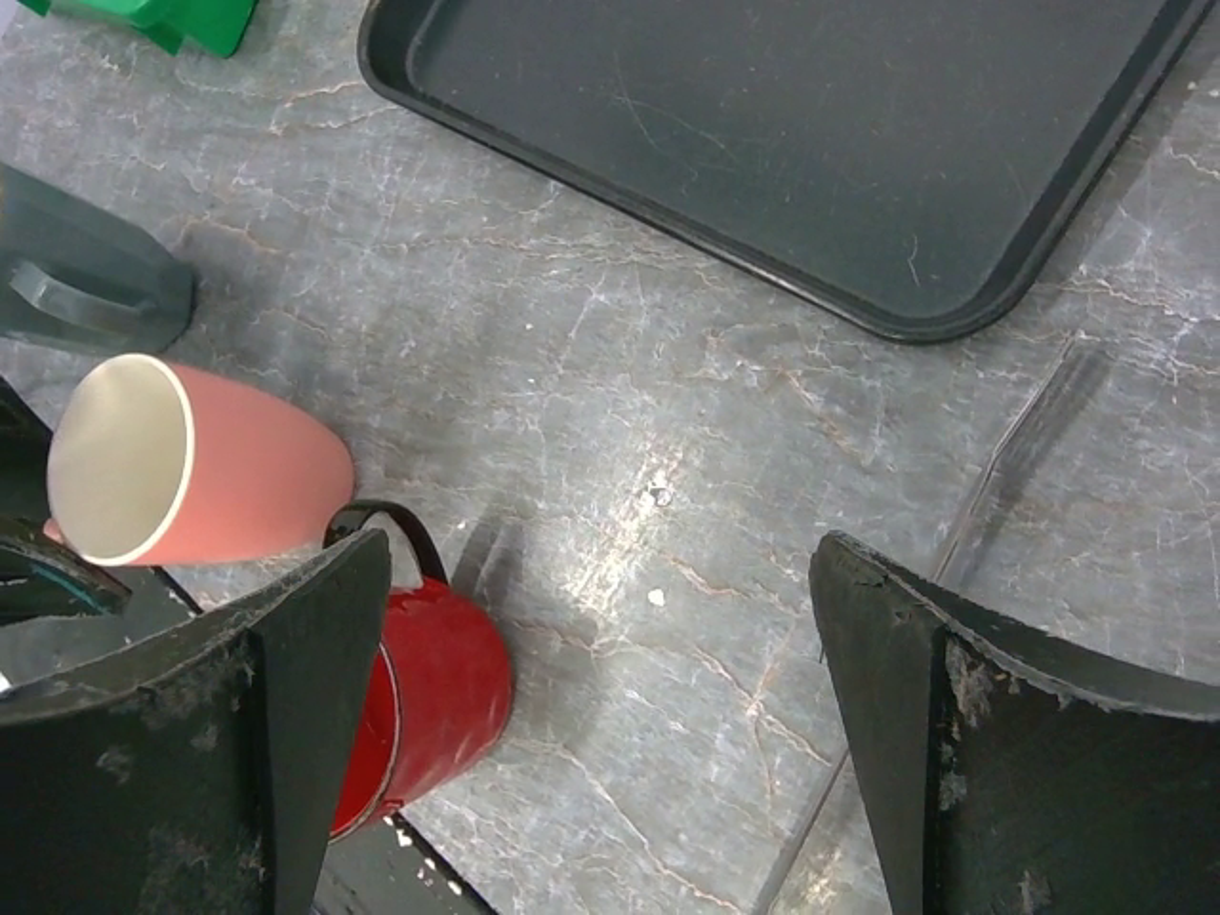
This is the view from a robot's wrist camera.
Operator: Between the black tray located at column 891, row 157 and the image centre, which has the larger pixel x-coordinate, the object or the centre?
Robot: The object
Operator: If the robot turned its wrist camera as little as possible so that the pink mug located at column 159, row 429 just slipped out of view, would it turn right or left?
Robot: Right
Operator: In normalised coordinates running from -1 at the right edge to +1 at the left edge, is the black tray located at column 891, row 157's horizontal coordinate positive or negative?
Robot: Negative
